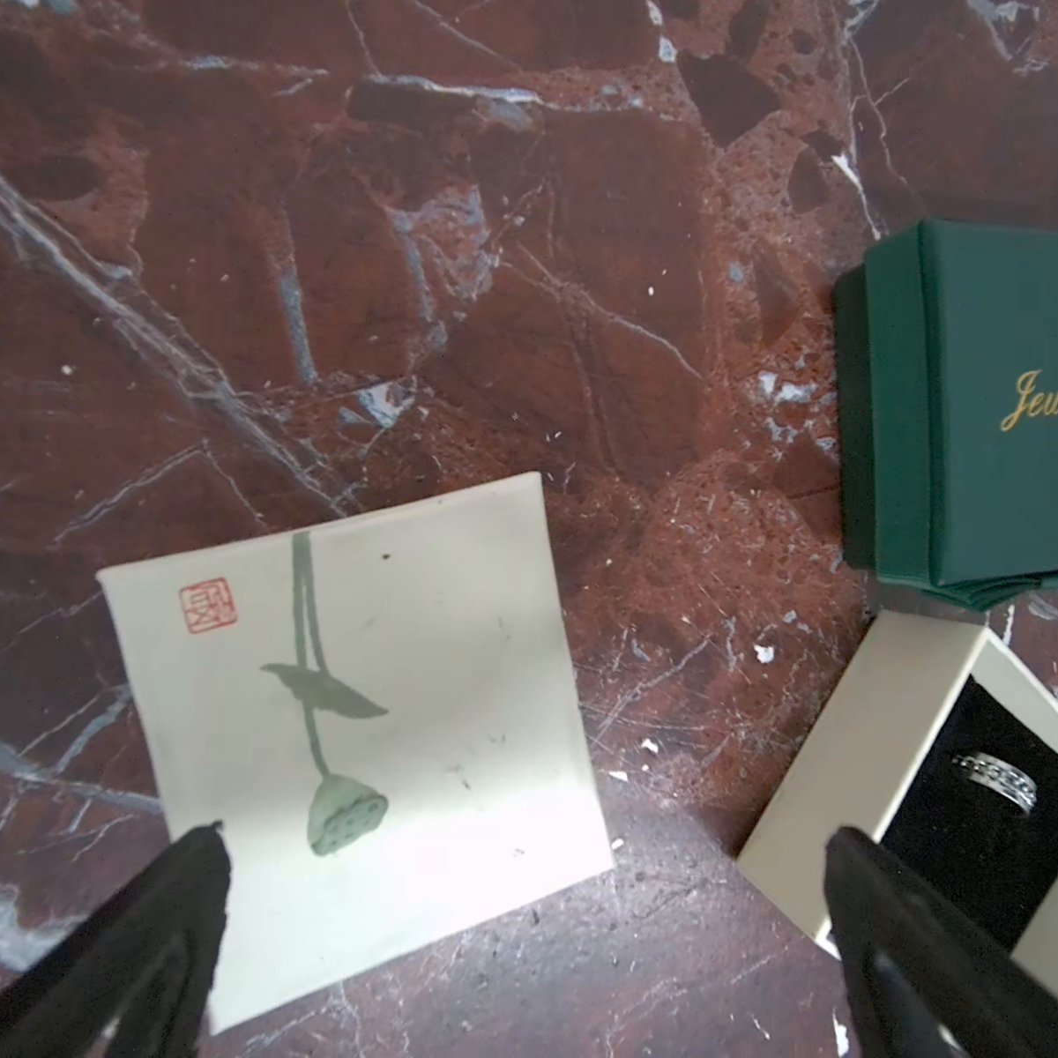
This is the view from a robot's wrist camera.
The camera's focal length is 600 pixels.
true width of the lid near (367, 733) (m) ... 0.084
